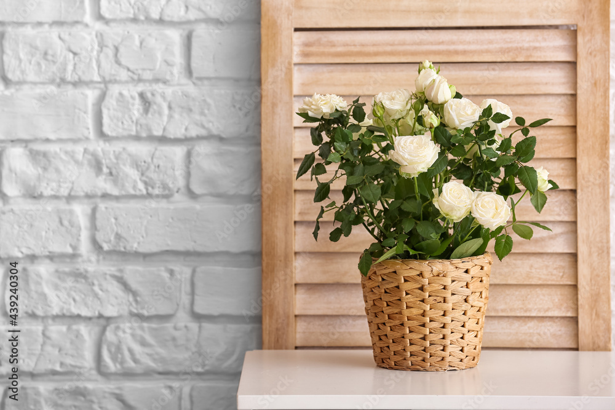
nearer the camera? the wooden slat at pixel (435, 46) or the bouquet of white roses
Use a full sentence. Of the bouquet of white roses and the wooden slat at pixel (435, 46), the one nearer the lens is the bouquet of white roses.
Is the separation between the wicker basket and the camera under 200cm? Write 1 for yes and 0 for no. 1
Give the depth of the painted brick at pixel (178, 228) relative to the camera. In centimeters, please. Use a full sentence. The estimated depth of the painted brick at pixel (178, 228) from the camera is 115.2cm.
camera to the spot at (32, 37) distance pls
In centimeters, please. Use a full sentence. From the viewpoint of this photo, the spot at (32, 37) is 116.7cm away.
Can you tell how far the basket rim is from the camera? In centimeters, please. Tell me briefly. The camera depth at the basket rim is 96.9cm.
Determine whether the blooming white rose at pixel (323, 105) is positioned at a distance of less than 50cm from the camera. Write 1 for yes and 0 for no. 0
